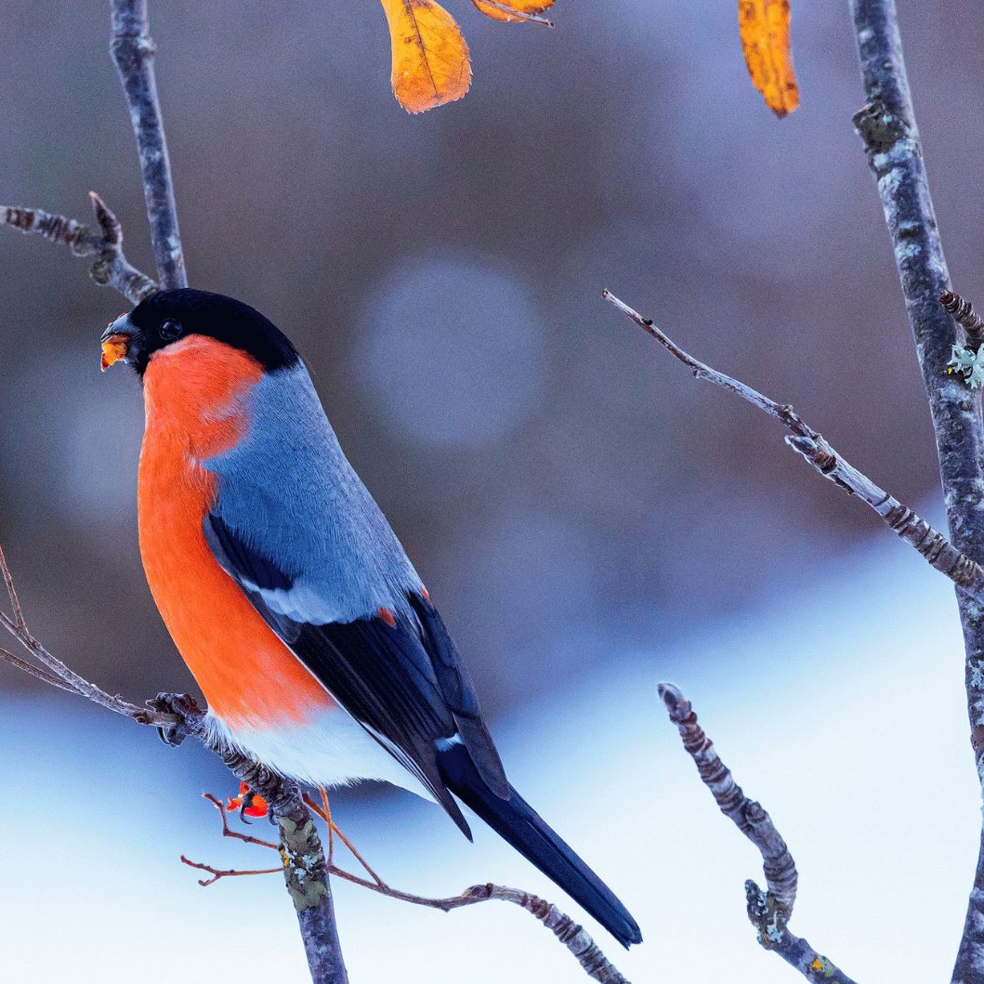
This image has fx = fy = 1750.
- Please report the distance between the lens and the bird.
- 34.4 cm
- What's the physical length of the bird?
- 15.7 cm
